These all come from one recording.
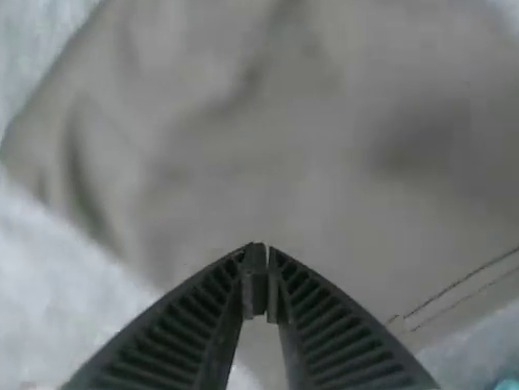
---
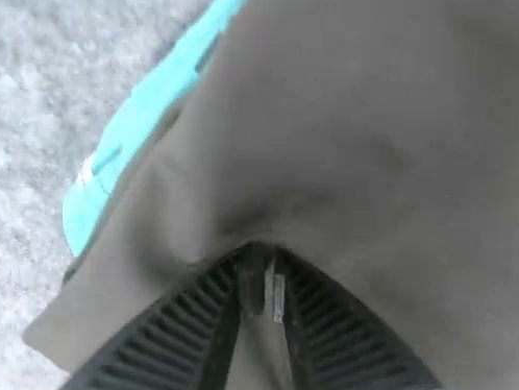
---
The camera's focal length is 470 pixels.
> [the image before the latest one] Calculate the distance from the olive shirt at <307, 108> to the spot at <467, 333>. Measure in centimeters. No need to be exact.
13 cm.
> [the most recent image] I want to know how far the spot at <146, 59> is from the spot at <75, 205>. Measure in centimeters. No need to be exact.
6 cm.
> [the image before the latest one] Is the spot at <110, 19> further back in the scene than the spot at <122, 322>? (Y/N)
N.
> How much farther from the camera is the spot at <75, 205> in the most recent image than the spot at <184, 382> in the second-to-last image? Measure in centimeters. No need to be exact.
8 cm.
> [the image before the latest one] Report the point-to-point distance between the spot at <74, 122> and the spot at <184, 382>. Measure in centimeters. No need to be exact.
13 cm.
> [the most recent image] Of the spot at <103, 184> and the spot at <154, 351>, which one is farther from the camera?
The spot at <103, 184>.
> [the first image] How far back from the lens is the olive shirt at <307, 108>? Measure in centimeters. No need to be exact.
17 cm.
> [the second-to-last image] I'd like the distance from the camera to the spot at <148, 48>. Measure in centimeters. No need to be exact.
17 cm.
